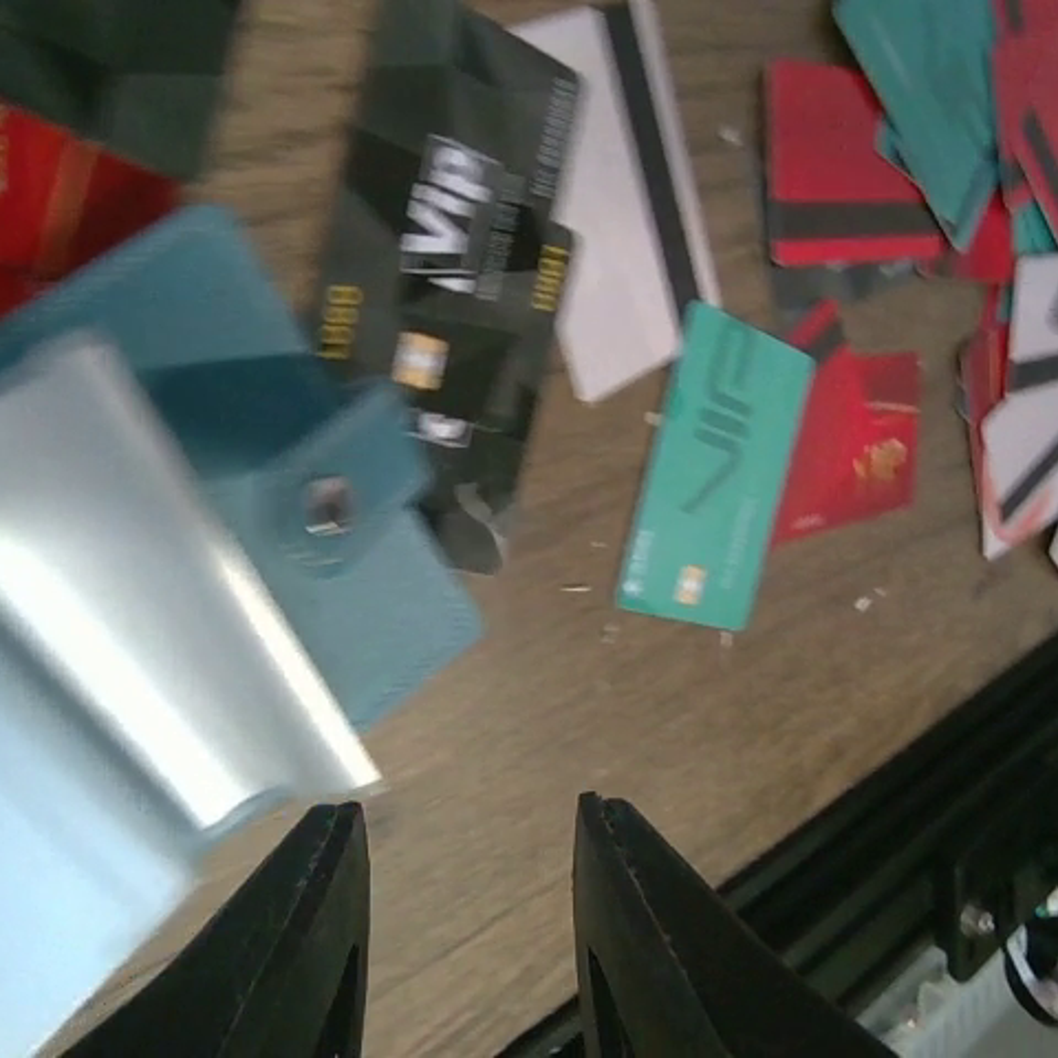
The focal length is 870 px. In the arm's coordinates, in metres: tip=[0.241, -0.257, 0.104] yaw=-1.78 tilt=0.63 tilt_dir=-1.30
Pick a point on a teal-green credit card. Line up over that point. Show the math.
Teal-green credit card: at (739, 384)
Where the gripper would land: (278, 696)
Offset right in the image ~ 0.152 m
Offset up in the image ~ 0.052 m
Image right, in the arm's axes = (cos(yaw), sin(yaw)) = (cos(-1.78), sin(-1.78)) = (-0.208, -0.978)
Image up, in the arm's axes = (-sin(yaw), cos(yaw)) = (0.978, -0.208)
Move = offset right * image right + offset up * image up = 0.152 * (-0.208, -0.978) + 0.052 * (0.978, -0.208) = (0.019, -0.159) m
New position = tip + move = (0.241, -0.257) + (0.019, -0.159) = (0.260, -0.416) m
Distance to move = sqrt(0.019**2 + (-0.159)**2) = 0.160 m
Lined up before the move (within 0.02 m)? 0.160 >= 0.02, so no
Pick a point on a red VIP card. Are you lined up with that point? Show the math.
Red VIP card: at (843, 208)
Where the gripper would land: (278, 696)
Offset right in the image ~ 0.192 m
Offset up in the image ~ 0.104 m
Image right, in the arm's axes = (cos(yaw), sin(yaw)) = (cos(-1.78), sin(-1.78)) = (-0.208, -0.978)
Image up, in the arm's axes = (-sin(yaw), cos(yaw)) = (0.978, -0.208)
Move = offset right * image right + offset up * image up = 0.192 * (-0.208, -0.978) + 0.104 * (0.978, -0.208) = (0.062, -0.209) m
New position = tip + move = (0.241, -0.257) + (0.062, -0.209) = (0.303, -0.466) m
Distance to move = sqrt(0.062**2 + (-0.209)**2) = 0.218 m
Lined up (within 0.02 m)? 0.218 >= 0.02, so no
